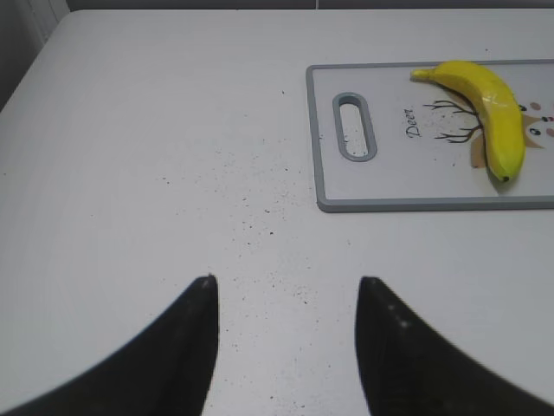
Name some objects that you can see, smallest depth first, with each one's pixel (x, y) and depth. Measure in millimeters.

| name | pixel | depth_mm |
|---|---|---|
| white gray cutting board | [411, 169] | 432 |
| yellow banana | [499, 115] | 436 |

